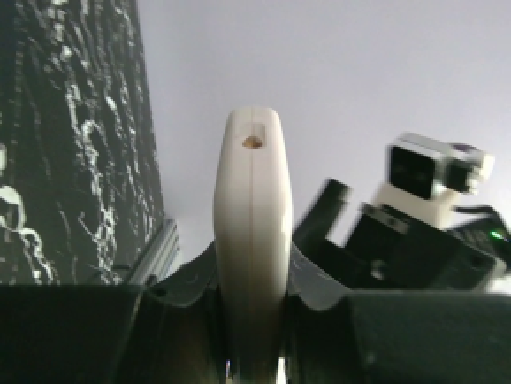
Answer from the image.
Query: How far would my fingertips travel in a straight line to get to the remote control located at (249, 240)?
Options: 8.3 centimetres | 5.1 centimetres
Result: 8.3 centimetres
